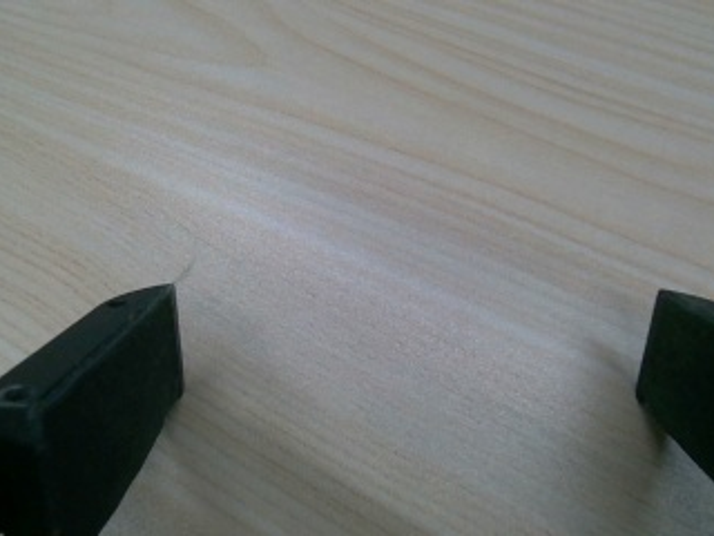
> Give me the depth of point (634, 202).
11.6 centimetres
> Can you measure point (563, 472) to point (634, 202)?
6.7 centimetres
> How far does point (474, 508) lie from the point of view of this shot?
8.7 centimetres
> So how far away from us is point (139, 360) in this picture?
7.1 centimetres
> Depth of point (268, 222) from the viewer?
11.5 centimetres
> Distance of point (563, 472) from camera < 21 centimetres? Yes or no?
yes
